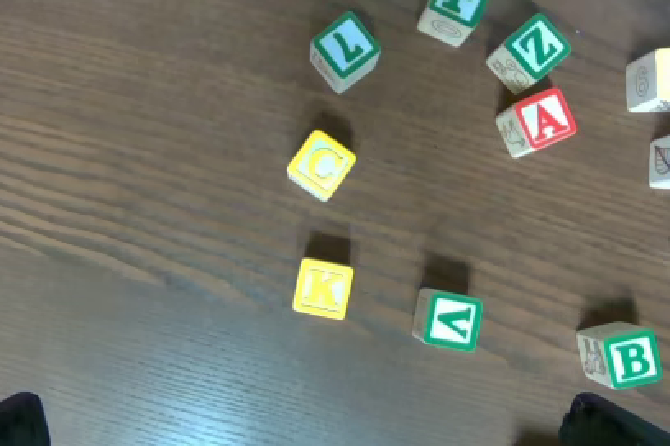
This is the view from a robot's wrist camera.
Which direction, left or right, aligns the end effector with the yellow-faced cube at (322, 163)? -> right
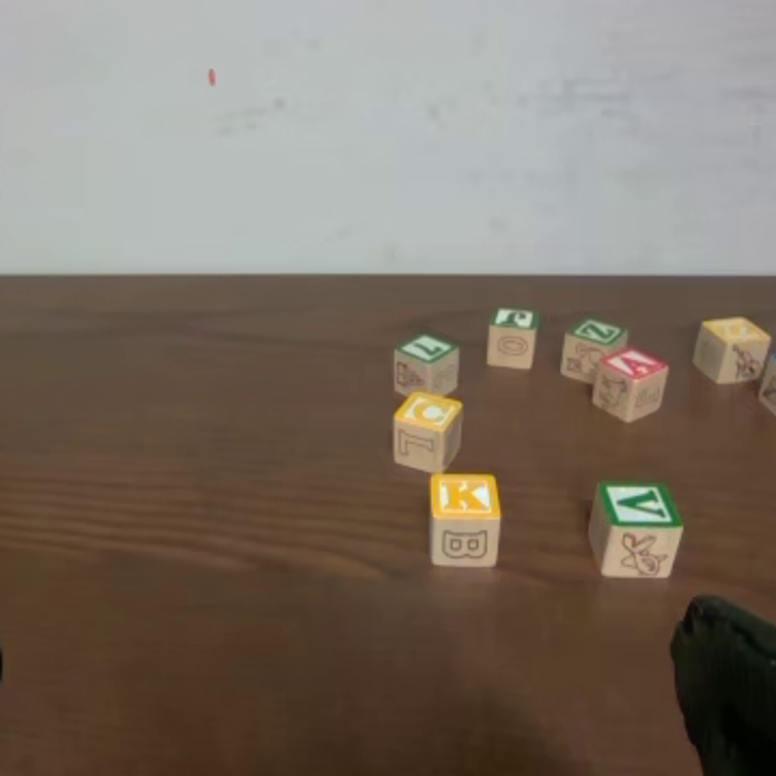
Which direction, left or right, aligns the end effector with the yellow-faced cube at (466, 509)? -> right
